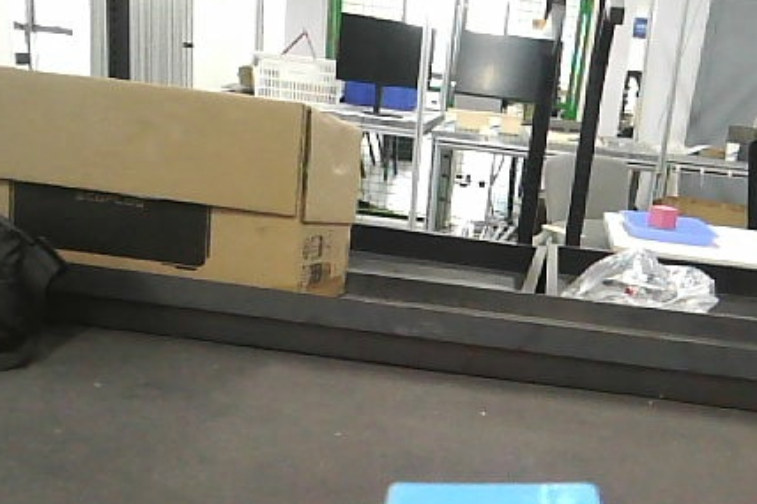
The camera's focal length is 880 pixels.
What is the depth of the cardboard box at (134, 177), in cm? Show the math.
Real span ≈ 21.2 cm
Edges: (123, 267), (146, 86)
Span in the image = √((146 − 123)² + (267 − 86)²) = 182 px
Depth = focal length × real span / span in the image = 880 × 21.2 / 182 = 102.5 cm
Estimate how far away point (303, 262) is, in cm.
105.5
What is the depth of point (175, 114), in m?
1.01
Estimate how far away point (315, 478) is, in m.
0.76
